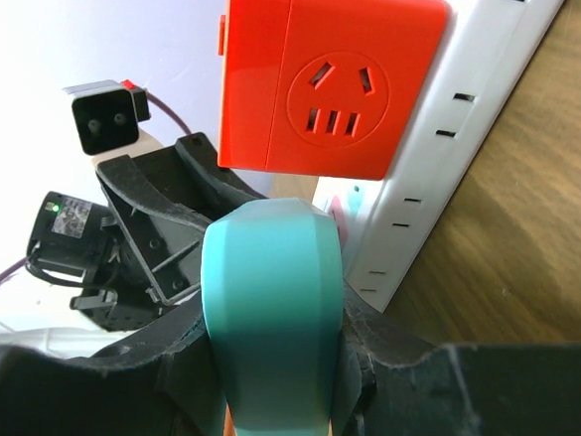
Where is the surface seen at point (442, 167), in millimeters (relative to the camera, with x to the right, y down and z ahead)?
(53, -18, 137)

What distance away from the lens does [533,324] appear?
103 millimetres

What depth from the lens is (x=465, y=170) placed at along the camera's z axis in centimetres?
13.6

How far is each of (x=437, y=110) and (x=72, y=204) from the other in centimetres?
28.7

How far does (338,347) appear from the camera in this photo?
9.1cm

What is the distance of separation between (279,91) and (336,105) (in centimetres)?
1.9

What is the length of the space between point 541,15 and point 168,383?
0.125m

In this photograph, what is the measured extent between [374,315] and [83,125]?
0.246 m

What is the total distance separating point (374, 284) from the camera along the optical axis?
180 mm

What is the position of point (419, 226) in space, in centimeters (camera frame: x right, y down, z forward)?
(5.2, 0.4, 15.6)

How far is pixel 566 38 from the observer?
0.324 feet

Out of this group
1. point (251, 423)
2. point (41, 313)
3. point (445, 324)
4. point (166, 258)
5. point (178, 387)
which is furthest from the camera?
point (41, 313)

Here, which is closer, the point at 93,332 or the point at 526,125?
the point at 526,125

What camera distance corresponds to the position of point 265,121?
0.422 feet

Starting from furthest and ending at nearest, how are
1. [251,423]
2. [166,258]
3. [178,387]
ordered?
[166,258] > [251,423] > [178,387]

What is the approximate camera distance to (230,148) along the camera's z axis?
5.27 inches

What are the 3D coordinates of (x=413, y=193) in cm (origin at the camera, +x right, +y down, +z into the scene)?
(4.6, -0.9, 14.6)

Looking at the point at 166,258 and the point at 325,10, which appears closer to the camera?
the point at 325,10

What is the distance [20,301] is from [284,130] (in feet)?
1.221

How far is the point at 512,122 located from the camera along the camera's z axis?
115 millimetres

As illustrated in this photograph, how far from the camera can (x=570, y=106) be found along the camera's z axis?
0.096 metres

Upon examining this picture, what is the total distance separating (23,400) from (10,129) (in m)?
0.720

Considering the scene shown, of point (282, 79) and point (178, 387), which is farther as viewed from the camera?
point (282, 79)
